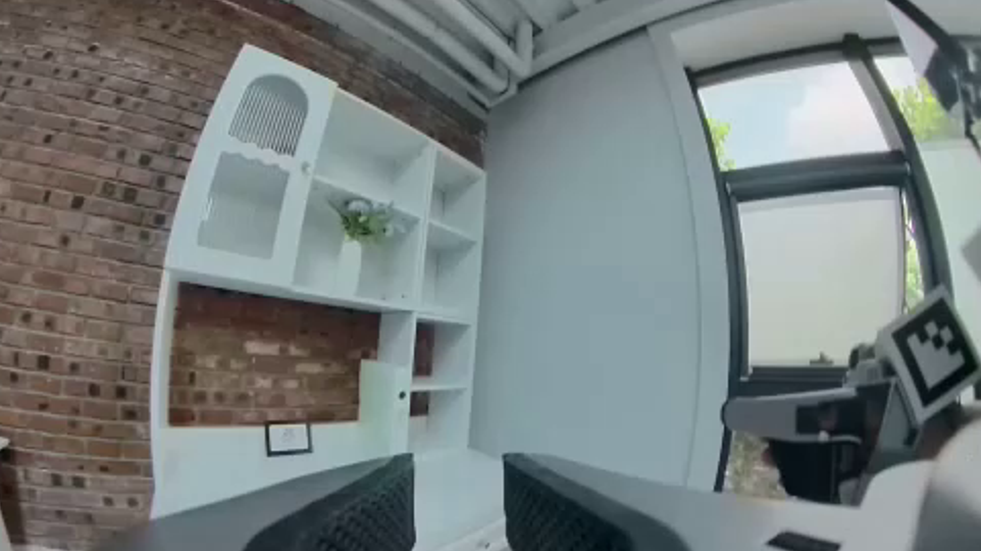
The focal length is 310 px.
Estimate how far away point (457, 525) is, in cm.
63.4
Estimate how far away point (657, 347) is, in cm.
101.0
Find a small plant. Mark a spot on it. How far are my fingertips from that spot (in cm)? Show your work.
Where the fingertips would meet: at (478, 441), depth ≈ 11.0 cm
Small plant: at (370, 223), depth ≈ 90.1 cm
Forward = object depth − fingertip depth = 90.1 − 11.0 = 79.1 cm
Right of the fingertips ≈ -27.2 cm
Down from the fingertips ≈ -28.6 cm
Distance = √(forward² + right² + down²) = √(79.1² + (-27.2)² + (-28.6)²) = 88.4 cm
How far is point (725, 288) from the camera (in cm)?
86.9
